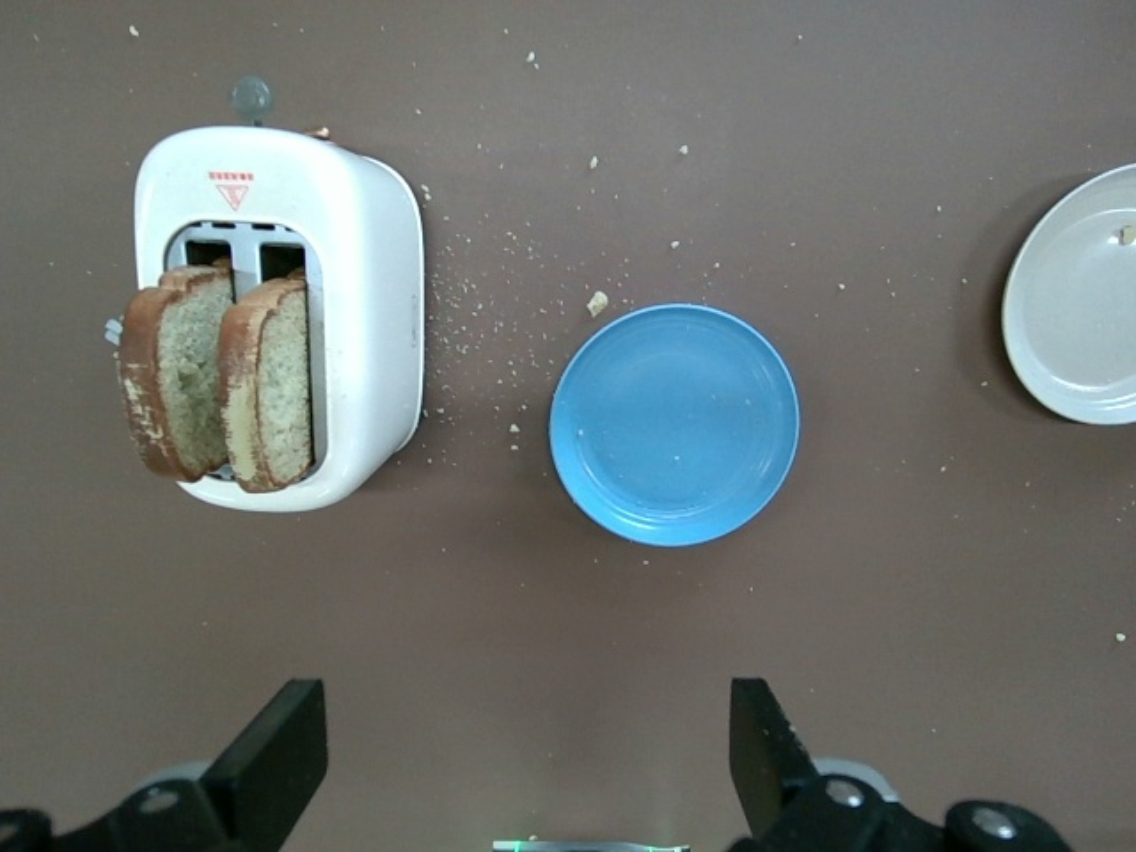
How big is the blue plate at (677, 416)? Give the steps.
Actual size ≈ 19.6 cm
Opposite edges: (551, 426), (797, 426)
Size in pixels = 797 - 551 = 246 px
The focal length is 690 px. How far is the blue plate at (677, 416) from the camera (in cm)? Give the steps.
Distance from the camera = focal length * actual size / size in pixels = 690 * 19.6 / 246 = 55.0 cm
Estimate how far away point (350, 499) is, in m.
0.583
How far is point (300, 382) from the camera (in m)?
0.383
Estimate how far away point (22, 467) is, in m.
0.576
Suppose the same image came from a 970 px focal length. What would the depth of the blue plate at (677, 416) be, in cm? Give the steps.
Distance from the camera = focal length * actual size / size in pixels = 970 * 19.6 / 246 = 77.3 cm
